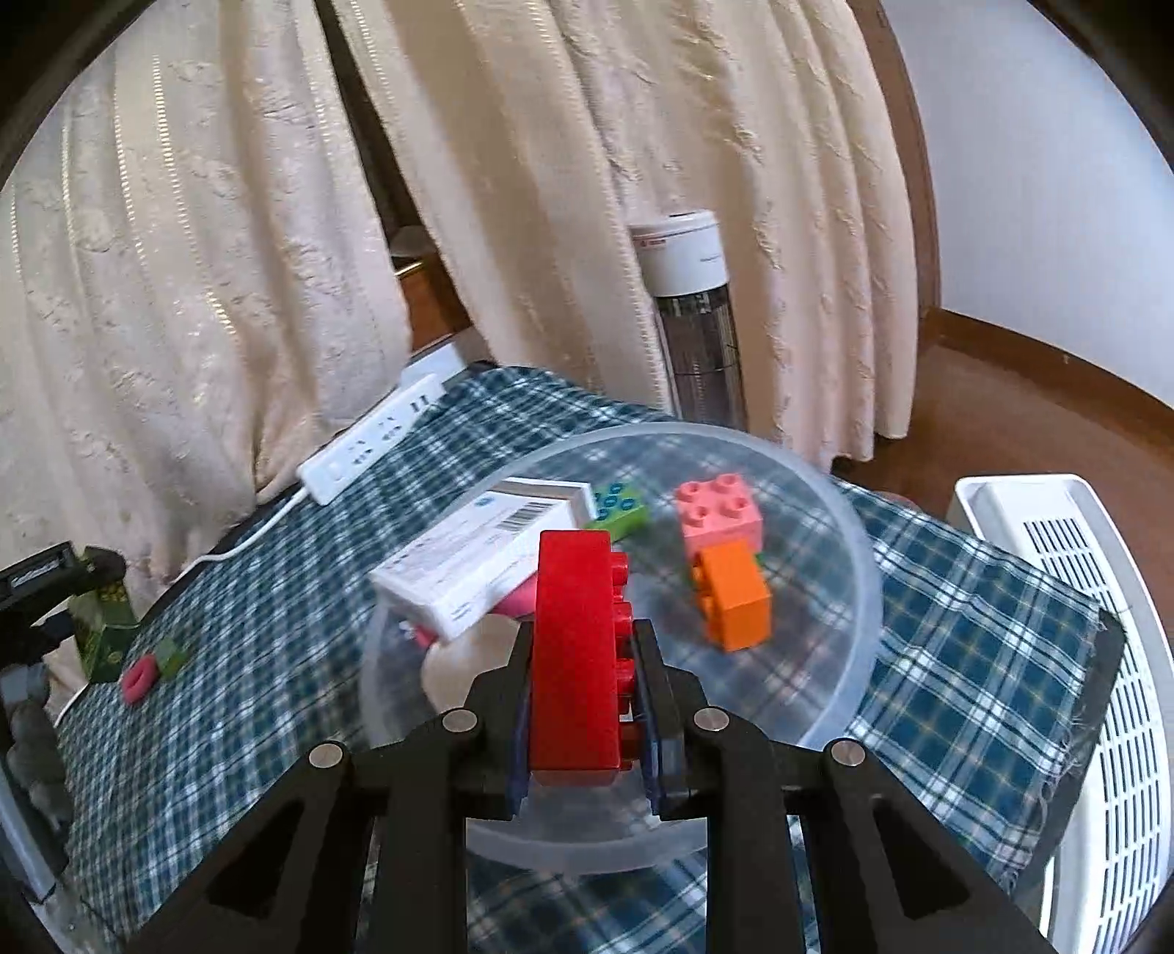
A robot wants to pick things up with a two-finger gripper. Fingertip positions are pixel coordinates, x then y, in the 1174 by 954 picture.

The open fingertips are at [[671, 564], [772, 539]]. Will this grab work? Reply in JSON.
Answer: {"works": true}

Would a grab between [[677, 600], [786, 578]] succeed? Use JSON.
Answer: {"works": true}

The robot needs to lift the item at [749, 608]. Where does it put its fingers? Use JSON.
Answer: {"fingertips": [[668, 589], [788, 557]]}

